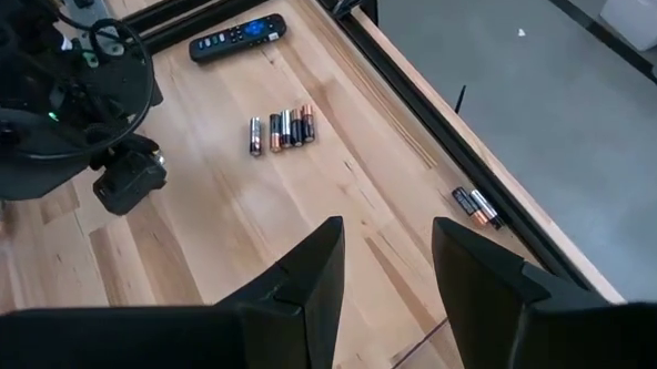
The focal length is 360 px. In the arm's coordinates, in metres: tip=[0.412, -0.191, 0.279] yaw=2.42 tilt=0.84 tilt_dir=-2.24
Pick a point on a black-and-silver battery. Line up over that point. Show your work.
Black-and-silver battery: at (477, 196)
Where the gripper would land: (387, 317)
Gap right in the image ≈ 0.102 m
Gap up in the image ≈ 0.122 m
Image right, in the arm's axes = (cos(yaw), sin(yaw)) = (cos(2.42), sin(2.42)) = (-0.751, 0.661)
Image up, in the arm's axes = (-sin(yaw), cos(yaw)) = (-0.661, -0.751)
Move = gap right * image right + gap up * image up = 0.102 * (-0.751, 0.661) + 0.122 * (-0.661, -0.751) = (-0.157, -0.024) m
Target = tip + move = (0.412, -0.191) + (-0.157, -0.024) = (0.255, -0.215) m
Length of the move = sqrt((-0.157)^2 + (-0.024)^2) = 0.159 m
Lined up already (within 0.02 m)? 0.159 >= 0.02, so no
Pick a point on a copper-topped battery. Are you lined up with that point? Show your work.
Copper-topped battery: at (306, 110)
Where the gripper would land: (387, 317)
Gap right in the image ≈ -0.096 m
Gap up in the image ≈ 0.245 m
Image right, in the arm's axes = (cos(yaw), sin(yaw)) = (cos(2.42), sin(2.42)) = (-0.751, 0.661)
Image up, in the arm's axes = (-sin(yaw), cos(yaw)) = (-0.661, -0.751)
Move = gap right * image right + gap up * image up = -0.096 * (-0.751, 0.661) + 0.245 * (-0.661, -0.751) = (-0.090, -0.247) m
Target = tip + move = (0.412, -0.191) + (-0.090, -0.247) = (0.322, -0.438) m
Length of the move = sqrt((-0.090)^2 + (-0.247)^2) = 0.263 m
Lined up (within 0.02 m)? 0.263 >= 0.02, so no
